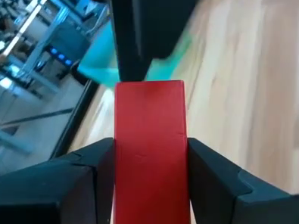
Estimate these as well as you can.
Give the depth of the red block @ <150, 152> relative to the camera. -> ~10.0 centimetres
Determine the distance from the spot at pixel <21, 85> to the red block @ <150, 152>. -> ~376.5 centimetres
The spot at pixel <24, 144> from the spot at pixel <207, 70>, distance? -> ~299.7 centimetres
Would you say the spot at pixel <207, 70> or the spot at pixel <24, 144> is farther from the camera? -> the spot at pixel <24, 144>
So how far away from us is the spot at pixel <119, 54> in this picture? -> ~12.5 centimetres
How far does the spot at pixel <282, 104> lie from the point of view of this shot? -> ~23.1 centimetres
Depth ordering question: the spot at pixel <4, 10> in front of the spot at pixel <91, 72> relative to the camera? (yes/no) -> no
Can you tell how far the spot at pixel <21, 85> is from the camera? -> ~335.6 centimetres
